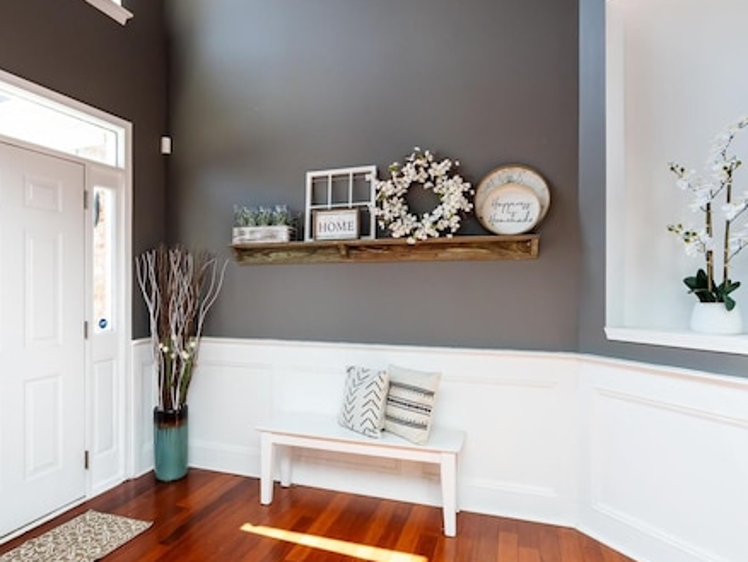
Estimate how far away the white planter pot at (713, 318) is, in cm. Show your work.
Opposite edges: (690, 317), (741, 320)
True size ~ 23.1 cm
Size in pixels = sqrt((741 - 690)**2 + (320 - 317)**2) = 51 px
Focal length ~ 490 px
Distance from the camera = focal length * true size / size in pixels = 490 * 23.1 / 51 = 221.9 cm
